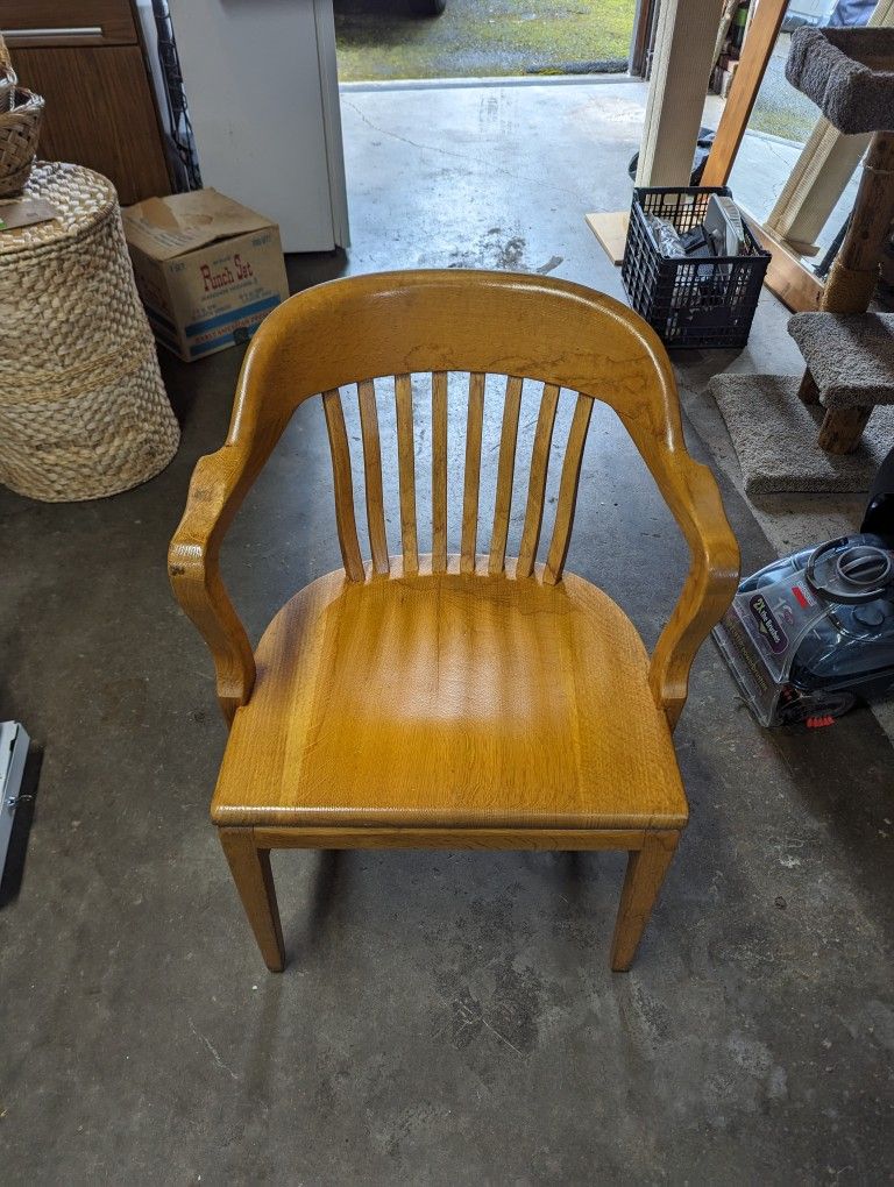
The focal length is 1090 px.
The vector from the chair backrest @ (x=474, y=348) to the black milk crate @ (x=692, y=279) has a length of 1.30 m.
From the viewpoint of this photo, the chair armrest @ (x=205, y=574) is 1.09 m away.
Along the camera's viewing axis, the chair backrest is 1.25 m out.
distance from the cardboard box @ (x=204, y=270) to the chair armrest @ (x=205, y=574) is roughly 1.41 m
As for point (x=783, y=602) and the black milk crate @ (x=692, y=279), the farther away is the black milk crate @ (x=692, y=279).
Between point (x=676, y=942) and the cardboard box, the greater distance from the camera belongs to the cardboard box.
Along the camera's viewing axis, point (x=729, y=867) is 1.54 m out.
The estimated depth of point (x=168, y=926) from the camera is 1.48 m.
